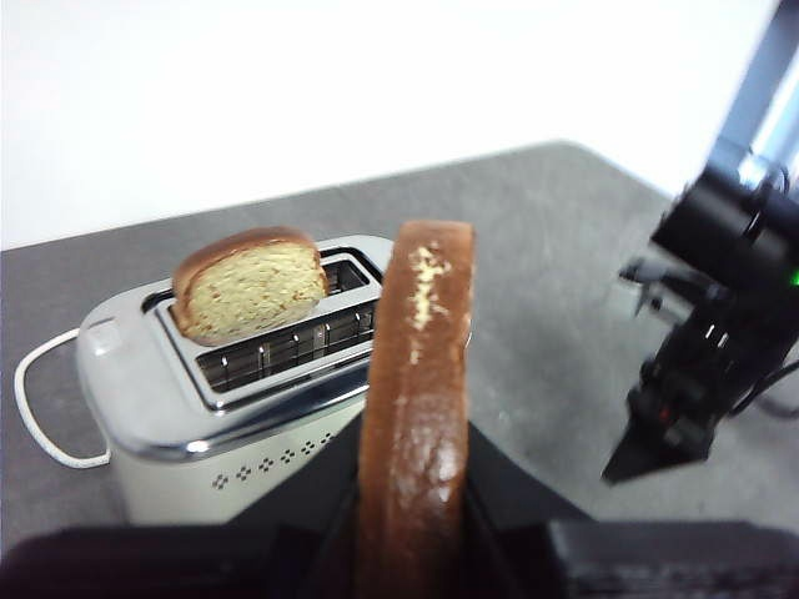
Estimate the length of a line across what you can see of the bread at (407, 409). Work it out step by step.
Physical size ≈ 1.6 cm
Edges: (365, 408), (466, 411)
Apparent size = √((466 - 365)² + (411 - 408)²) = 101 px
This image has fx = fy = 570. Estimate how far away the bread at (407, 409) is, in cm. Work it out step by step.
Distance from the camera = focal length × physical size / apparent size = 570 × 1.6 / 101 = 9.0 cm
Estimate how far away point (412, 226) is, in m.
0.105
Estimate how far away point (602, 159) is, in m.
1.176
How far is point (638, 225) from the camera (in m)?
0.975
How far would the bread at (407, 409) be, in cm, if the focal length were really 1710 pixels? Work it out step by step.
Distance from the camera = focal length × physical size / apparent size = 1710 × 1.6 / 101 = 27.1 cm
